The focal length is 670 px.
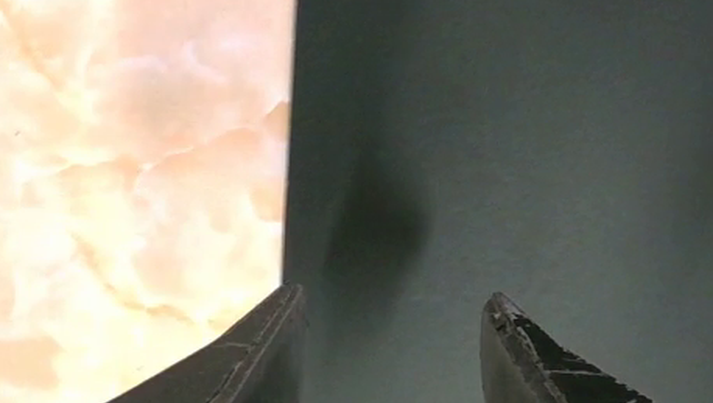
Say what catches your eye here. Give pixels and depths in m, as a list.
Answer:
- black cover [682, 83]: 0.172 m

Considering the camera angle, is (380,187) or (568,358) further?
(380,187)

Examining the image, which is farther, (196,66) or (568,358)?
(196,66)

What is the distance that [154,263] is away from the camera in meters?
0.170

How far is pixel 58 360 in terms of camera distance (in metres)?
0.173

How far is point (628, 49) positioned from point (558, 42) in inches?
0.75

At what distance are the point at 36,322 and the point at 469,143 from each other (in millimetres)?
117

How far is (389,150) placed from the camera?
16.9 cm

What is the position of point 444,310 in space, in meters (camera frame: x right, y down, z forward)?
(0.024, 0.029, 0.180)

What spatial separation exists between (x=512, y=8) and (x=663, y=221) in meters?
0.072

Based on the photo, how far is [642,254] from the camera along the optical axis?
182mm

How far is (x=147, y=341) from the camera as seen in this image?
0.174 meters

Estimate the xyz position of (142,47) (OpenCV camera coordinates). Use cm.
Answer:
(-4.9, -3.5, 15.8)

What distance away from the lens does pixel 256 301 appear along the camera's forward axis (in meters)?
0.174

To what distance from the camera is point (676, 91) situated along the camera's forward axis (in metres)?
0.172

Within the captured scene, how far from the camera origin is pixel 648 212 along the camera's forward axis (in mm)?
180

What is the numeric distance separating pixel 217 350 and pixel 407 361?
8.8cm

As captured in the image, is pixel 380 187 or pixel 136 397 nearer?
pixel 136 397
